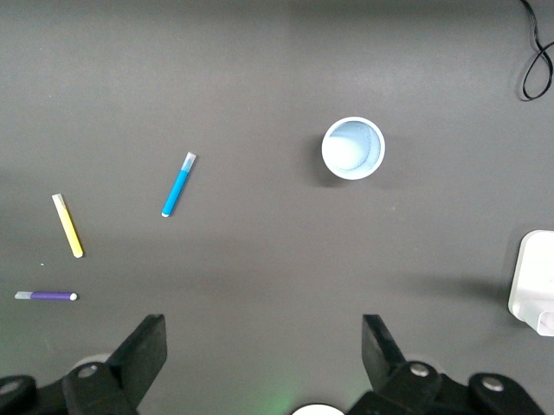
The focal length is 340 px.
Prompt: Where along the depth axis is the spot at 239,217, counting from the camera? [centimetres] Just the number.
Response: 62.9

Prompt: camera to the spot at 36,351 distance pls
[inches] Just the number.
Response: 29.4

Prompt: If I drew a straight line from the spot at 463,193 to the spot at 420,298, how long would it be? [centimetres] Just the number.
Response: 20.9

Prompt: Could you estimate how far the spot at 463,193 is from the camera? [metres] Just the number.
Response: 0.577

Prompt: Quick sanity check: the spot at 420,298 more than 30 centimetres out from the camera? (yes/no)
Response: yes

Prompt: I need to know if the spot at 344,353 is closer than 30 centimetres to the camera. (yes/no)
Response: no

